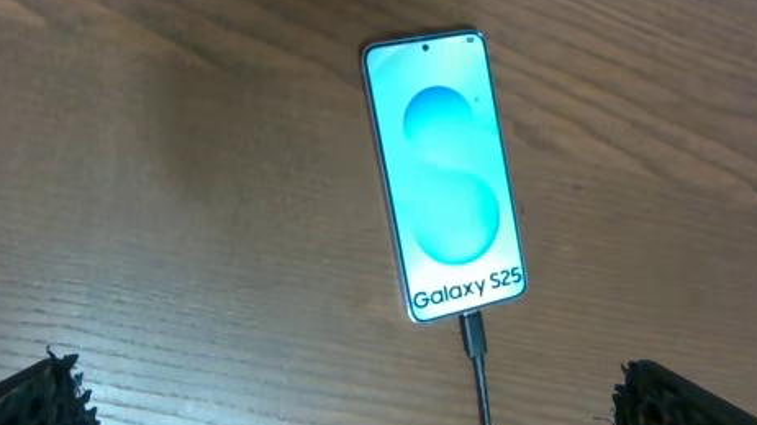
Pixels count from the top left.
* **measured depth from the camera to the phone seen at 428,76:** 27.4 centimetres.
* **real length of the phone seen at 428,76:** 14.4 centimetres.
